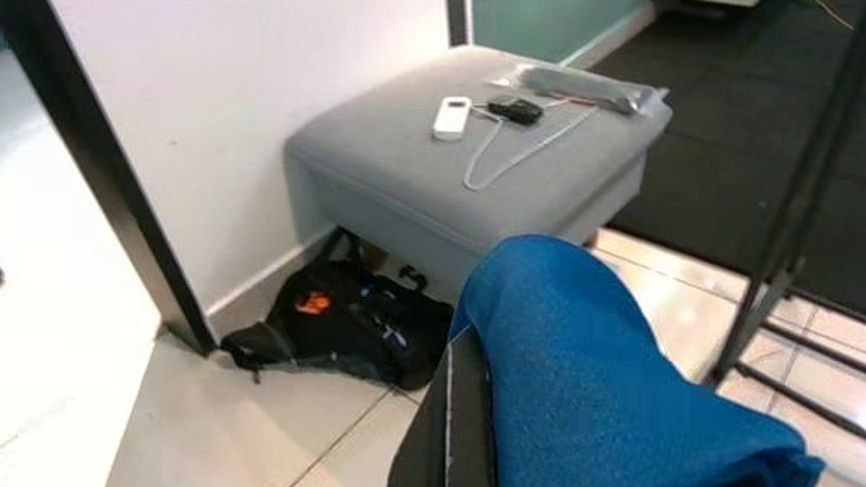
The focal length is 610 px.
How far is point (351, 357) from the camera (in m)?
1.068
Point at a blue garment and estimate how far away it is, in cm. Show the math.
Position in the image: (610, 445)
Edge pixels: (496, 430), (793, 430)
Size in the image = 793 - 496 = 297 px
True size ≈ 3.4 cm
Distance = focal length × true size / size in the image = 610 × 3.4 / 297 = 7.0 cm
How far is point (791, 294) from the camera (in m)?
1.121
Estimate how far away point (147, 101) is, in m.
0.887
